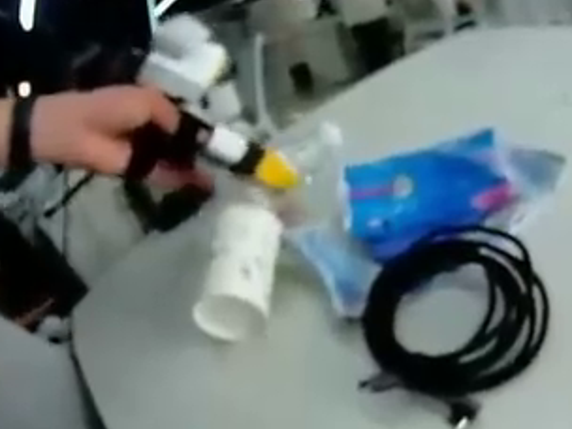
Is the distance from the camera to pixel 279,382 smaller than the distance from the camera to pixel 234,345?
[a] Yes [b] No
[a]
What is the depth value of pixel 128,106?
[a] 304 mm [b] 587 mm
[a]
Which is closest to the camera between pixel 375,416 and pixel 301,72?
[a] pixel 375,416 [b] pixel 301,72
[a]
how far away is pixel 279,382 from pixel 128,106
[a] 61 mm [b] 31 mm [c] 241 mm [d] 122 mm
[c]
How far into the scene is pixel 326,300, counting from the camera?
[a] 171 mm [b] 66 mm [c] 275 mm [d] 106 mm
[c]
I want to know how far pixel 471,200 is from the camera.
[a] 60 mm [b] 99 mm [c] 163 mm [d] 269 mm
[d]
